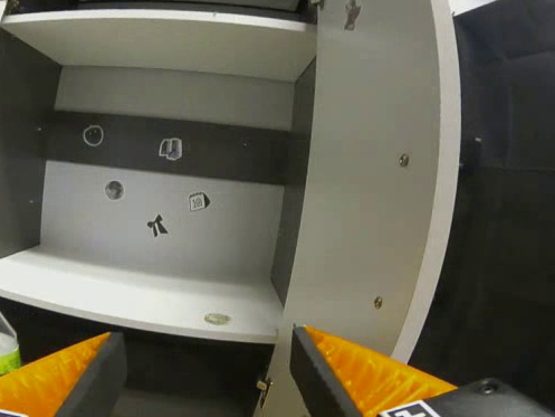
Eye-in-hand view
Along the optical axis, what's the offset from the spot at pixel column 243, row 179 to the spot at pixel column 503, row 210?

Around 22.6 centimeters deeper.

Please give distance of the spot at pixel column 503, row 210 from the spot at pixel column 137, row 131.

About 99.0 centimeters, straight-line.

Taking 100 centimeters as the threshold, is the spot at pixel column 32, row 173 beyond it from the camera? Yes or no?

no

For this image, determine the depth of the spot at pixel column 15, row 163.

That's 49.6 centimeters.

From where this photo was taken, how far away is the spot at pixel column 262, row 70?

Roughly 61.7 centimeters from the viewpoint.

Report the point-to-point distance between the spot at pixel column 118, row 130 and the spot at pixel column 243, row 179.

That's roughly 26.9 centimeters.

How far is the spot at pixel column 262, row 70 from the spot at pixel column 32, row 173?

About 49.8 centimeters.

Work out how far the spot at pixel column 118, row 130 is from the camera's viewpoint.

Approximately 62.7 centimeters.

